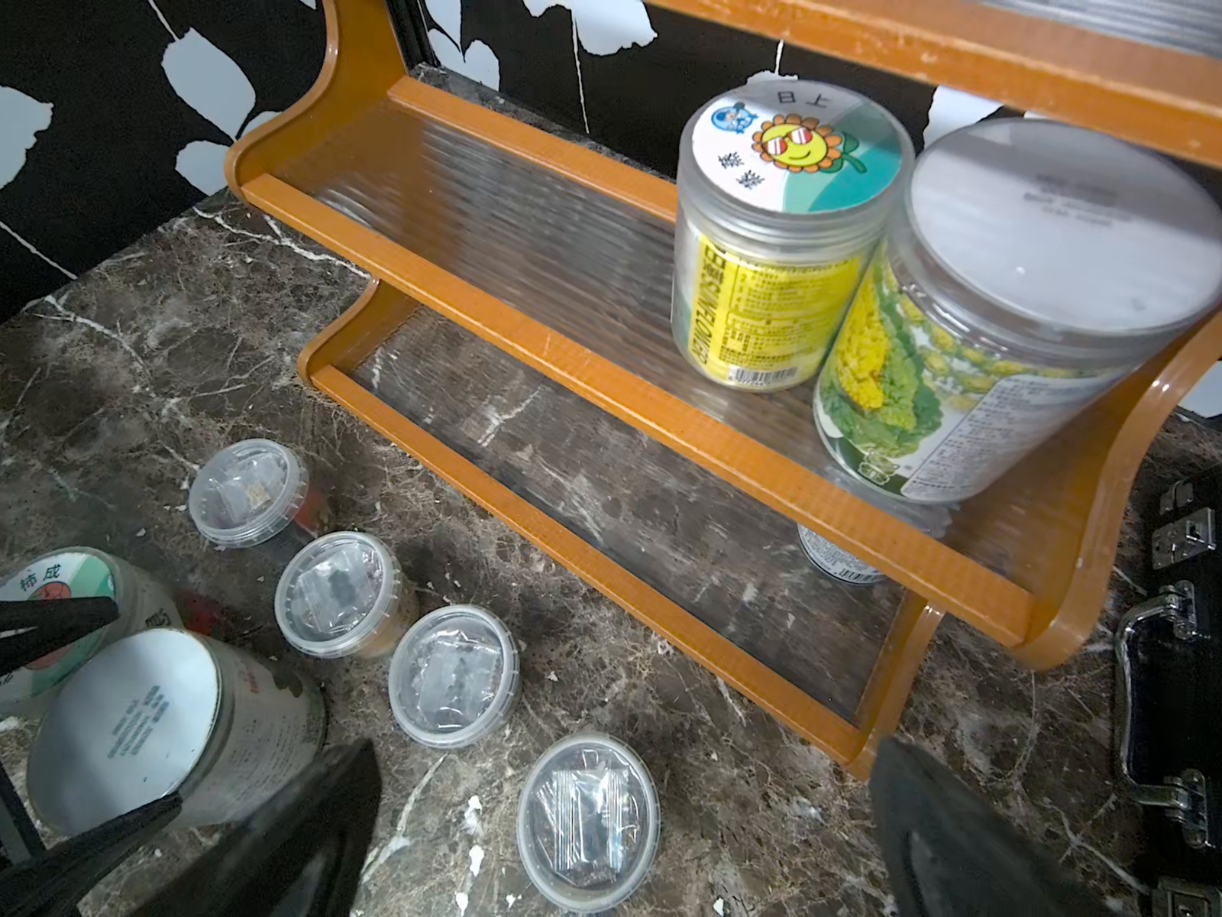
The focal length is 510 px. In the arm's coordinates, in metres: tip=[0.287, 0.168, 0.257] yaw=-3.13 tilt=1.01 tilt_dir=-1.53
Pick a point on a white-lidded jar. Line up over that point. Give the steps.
White-lidded jar: pixel (794, 157)
Spot straight below the gripper: (637, 790)
Gap right in the picture ≈ 0.061 m
Gap up in the picture ≈ 0.178 m
Picture right, in the arm's axes = (cos(yaw), sin(yaw)) = (cos(-3.13), sin(-3.13)) = (-1.000, -0.012)
Picture up, in the arm's axes = (-sin(yaw), cos(yaw)) = (0.012, -1.000)
Move = gap right · picture right + gap up · picture up = 0.061 · (-1.000, -0.012) + 0.178 · (0.012, -1.000) = (-0.059, -0.179) m
Goal = tip + move = (0.287, 0.168) + (-0.059, -0.179) = (0.228, -0.011) m
Distance to move = √((-0.059)² + (-0.179)²) = 0.188 m
Already lined up (within 0.02 m)? 0.188 ≥ 0.02, so no
